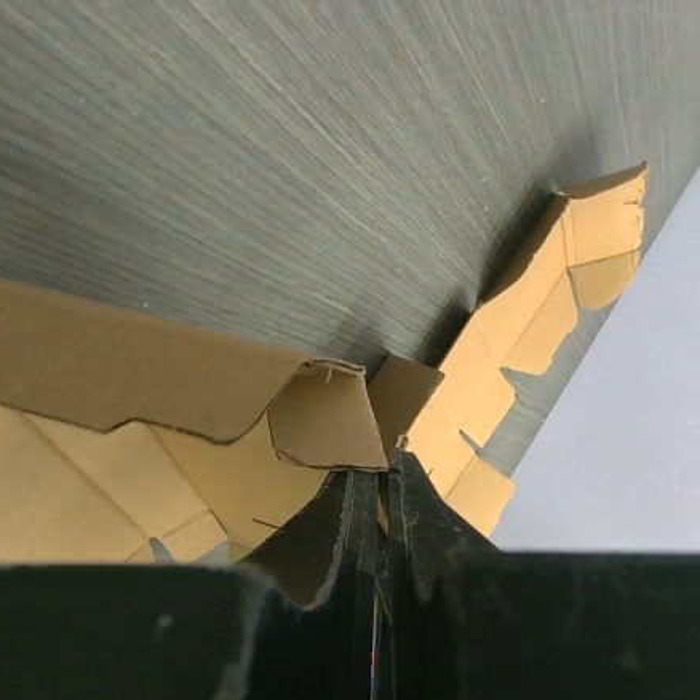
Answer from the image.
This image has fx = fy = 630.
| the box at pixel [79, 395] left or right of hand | Left |
